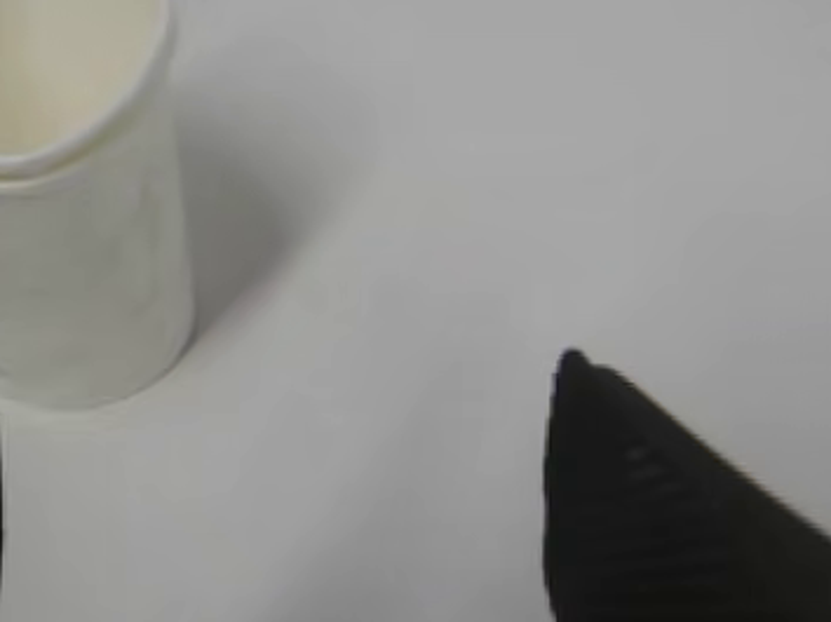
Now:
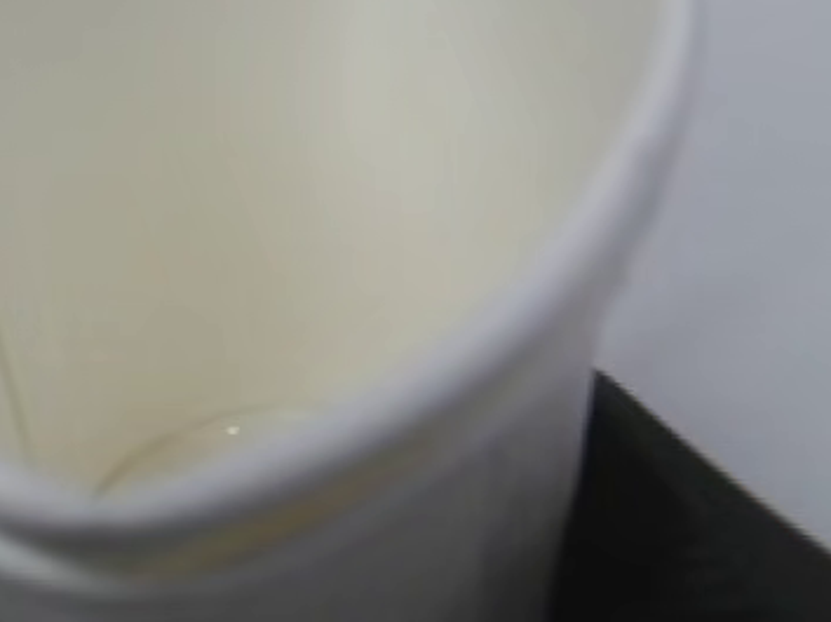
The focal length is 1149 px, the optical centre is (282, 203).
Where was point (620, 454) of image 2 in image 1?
on the gripper
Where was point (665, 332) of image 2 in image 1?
out of view
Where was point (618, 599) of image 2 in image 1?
on the gripper
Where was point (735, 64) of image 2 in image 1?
out of view
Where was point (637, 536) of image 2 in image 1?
on the gripper
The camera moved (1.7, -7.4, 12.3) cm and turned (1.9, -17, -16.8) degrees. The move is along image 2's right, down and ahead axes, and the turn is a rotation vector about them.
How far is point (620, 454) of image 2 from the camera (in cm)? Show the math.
Match in image 1: it moves with the camera, so can't triangulate
Depth by eye ≈ 9.8 cm
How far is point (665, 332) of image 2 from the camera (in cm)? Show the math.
Match in image 1: out of view, so can't triangulate
Depth by eye ≈ 24.7 cm
